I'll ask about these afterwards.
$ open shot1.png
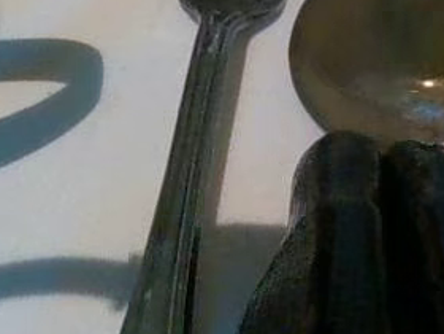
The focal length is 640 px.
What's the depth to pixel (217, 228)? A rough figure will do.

109 millimetres

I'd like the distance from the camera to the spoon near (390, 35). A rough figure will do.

129 millimetres

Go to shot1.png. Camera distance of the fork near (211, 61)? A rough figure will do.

133 millimetres

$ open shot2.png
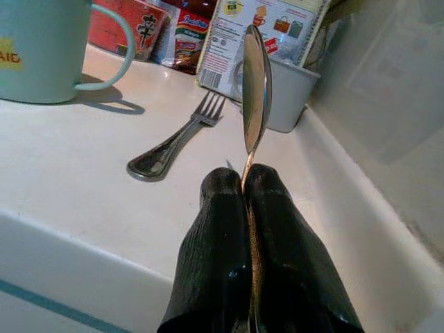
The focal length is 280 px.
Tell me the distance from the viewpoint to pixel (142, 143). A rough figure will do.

184 millimetres

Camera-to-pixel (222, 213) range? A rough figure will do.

71 millimetres

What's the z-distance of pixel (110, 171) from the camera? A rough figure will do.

145 millimetres

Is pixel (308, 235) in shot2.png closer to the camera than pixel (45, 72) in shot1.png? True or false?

True

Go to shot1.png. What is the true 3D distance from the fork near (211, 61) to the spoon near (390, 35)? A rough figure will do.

37 millimetres

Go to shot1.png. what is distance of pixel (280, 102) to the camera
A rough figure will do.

128 millimetres

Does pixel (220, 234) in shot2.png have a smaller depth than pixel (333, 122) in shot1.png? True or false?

True

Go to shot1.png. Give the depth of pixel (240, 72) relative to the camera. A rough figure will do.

132 millimetres

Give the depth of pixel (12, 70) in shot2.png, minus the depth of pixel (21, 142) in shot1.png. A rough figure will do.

42 millimetres

